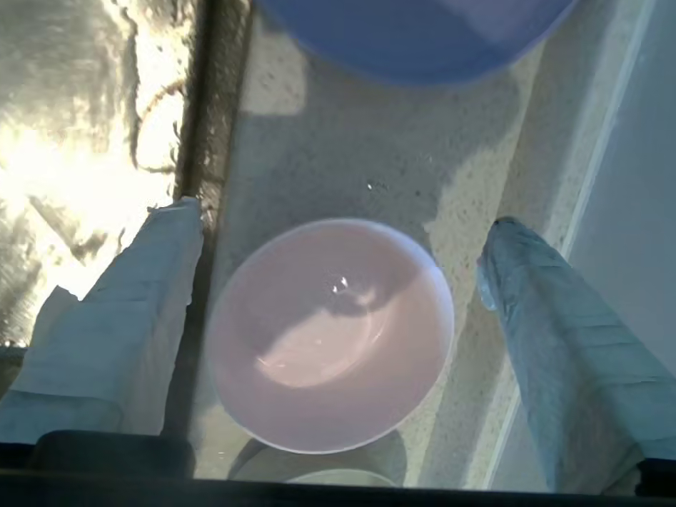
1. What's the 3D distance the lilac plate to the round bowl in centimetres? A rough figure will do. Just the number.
17
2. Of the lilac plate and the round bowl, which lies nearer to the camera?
lilac plate
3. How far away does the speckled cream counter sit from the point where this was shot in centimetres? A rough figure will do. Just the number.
24
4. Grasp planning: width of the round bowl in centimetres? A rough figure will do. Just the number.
13
